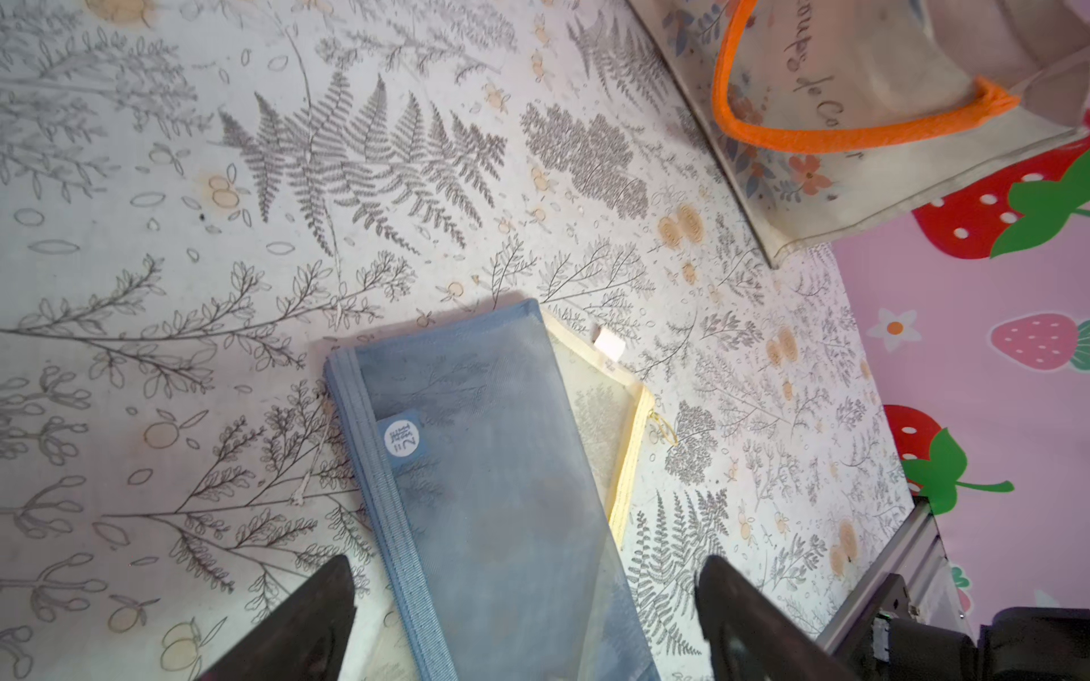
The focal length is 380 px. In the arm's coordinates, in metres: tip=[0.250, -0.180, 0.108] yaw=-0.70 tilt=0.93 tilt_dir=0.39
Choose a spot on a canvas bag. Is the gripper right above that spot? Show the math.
Canvas bag: pixel (834, 69)
Spot straight below the gripper: (419, 534)
Offset right in the picture ≈ 0.242 m
Offset up in the picture ≈ 0.294 m
Picture right, in the arm's axes = (cos(yaw), sin(yaw)) = (cos(-0.70), sin(-0.70)) = (0.765, -0.644)
Picture up, in the arm's axes = (-sin(yaw), cos(yaw)) = (0.644, 0.765)
Move = offset right × picture right + offset up × picture up = 0.242 × (0.765, -0.644) + 0.294 × (0.644, 0.765) = (0.374, 0.069) m
Target = tip + move = (0.250, -0.180) + (0.374, 0.069) = (0.624, -0.111) m
Length of the move = √(0.374² + 0.069²) = 0.380 m
Lined up (within 0.02 m)? 0.380 ≥ 0.02, so no
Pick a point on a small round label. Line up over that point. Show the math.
Small round label: pixel (403, 436)
Spot straight below the gripper: (419, 534)
Offset right in the picture ≈ -0.013 m
Offset up in the picture ≈ 0.040 m
Picture right, in the arm's axes = (cos(yaw), sin(yaw)) = (cos(-0.70), sin(-0.70)) = (0.765, -0.644)
Picture up, in the arm's axes = (-sin(yaw), cos(yaw)) = (0.644, 0.765)
Move = offset right × picture right + offset up × picture up = -0.013 × (0.765, -0.644) + 0.040 × (0.644, 0.765) = (0.016, 0.039) m
Target = tip + move = (0.250, -0.180) + (0.016, 0.039) = (0.266, -0.141) m
Length of the move = √(0.016² + 0.039²) = 0.042 m
Lined up to begin with (within 0.02 m)? 0.042 ≥ 0.02, so no
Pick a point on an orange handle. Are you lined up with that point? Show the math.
Orange handle: pixel (967, 119)
Spot straight below the gripper: (419, 534)
Offset right in the picture ≈ 0.273 m
Offset up in the picture ≈ 0.225 m
Picture right, in the arm's axes = (cos(yaw), sin(yaw)) = (cos(-0.70), sin(-0.70)) = (0.765, -0.644)
Picture up, in the arm's axes = (-sin(yaw), cos(yaw)) = (0.644, 0.765)
Move = offset right × picture right + offset up × picture up = 0.273 × (0.765, -0.644) + 0.225 × (0.644, 0.765) = (0.354, -0.004) m
Target = tip + move = (0.250, -0.180) + (0.354, -0.004) = (0.604, -0.184) m
Length of the move = √(0.354² + (-0.004)²) = 0.354 m
Lined up (within 0.02 m)? 0.354 ≥ 0.02, so no
